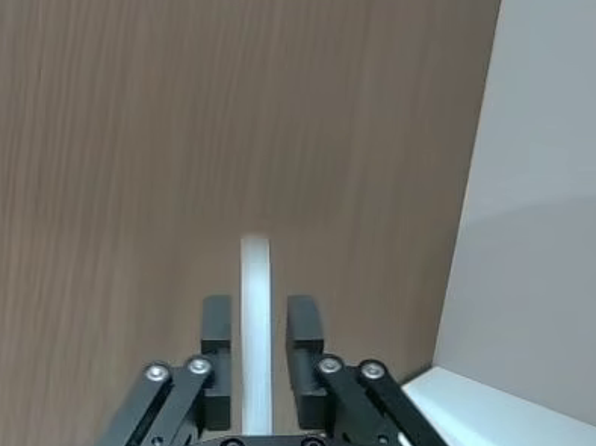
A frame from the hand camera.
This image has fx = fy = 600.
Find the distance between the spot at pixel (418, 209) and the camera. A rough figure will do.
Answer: I'd estimate 64 cm.
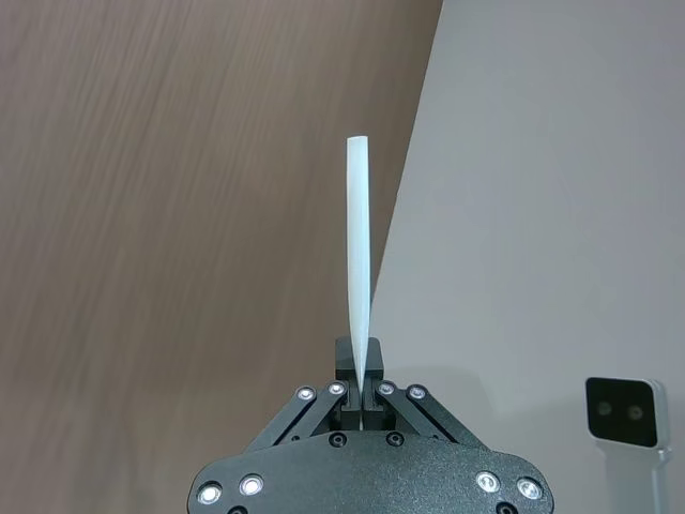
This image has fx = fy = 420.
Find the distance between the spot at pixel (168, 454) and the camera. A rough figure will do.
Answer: I'd estimate 44 cm.
